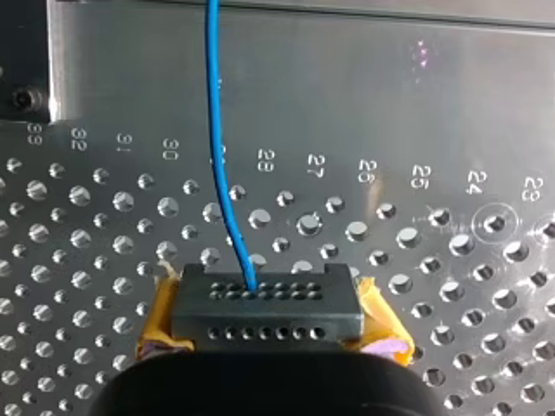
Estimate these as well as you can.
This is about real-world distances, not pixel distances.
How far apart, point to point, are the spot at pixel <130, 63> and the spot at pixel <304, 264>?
That's roughly 10.7 centimeters.
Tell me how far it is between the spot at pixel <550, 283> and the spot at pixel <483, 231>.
About 3.3 centimeters.
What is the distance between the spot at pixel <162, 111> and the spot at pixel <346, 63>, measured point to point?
My estimate is 7.5 centimeters.
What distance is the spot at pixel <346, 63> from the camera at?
It's about 19.5 centimeters away.
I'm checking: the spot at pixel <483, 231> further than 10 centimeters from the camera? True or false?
true
